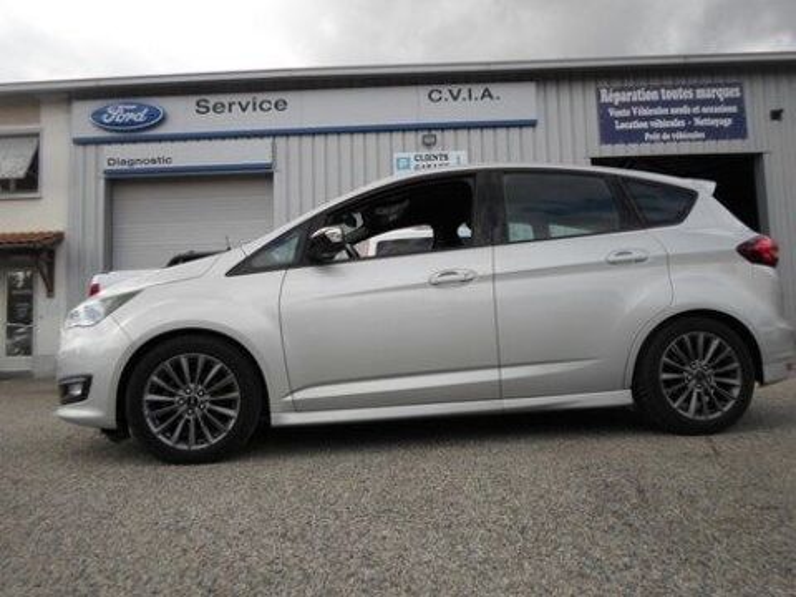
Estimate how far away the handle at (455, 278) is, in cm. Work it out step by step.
Edges: (428, 279), (476, 274)
Physical span ~ 24.7 cm
Span in the image = sqrt((476 - 428)**2 + (279 - 274)**2) = 48 px
Focal length ~ 570 px
Depth = focal length * physical span / span in the image = 570 * 24.7 / 48 = 293.3 cm
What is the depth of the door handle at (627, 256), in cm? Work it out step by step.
Edges: (605, 260), (648, 256)
Physical span ~ 23.1 cm
Span in the image = sqrt((648 - 605)**2 + (260 - 256)**2) = 43 px
Depth = focal length * physical span / span in the image = 570 * 23.1 / 43 = 306.2 cm
